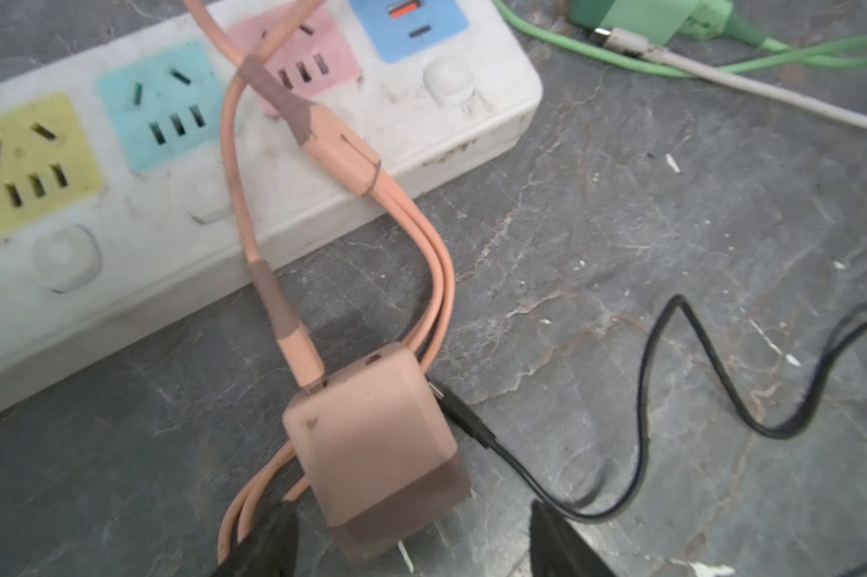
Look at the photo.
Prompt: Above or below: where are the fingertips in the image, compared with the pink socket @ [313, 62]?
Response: below

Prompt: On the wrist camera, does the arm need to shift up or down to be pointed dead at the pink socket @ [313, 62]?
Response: up

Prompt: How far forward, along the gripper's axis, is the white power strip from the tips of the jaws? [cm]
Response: 2.8

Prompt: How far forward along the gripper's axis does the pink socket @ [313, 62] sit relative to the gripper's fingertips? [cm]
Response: 7.9

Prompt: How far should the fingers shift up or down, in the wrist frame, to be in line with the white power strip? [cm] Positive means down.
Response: -4.3

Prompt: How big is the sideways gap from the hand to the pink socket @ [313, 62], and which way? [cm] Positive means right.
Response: -3.3

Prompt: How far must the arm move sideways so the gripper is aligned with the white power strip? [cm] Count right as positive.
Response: -10.5

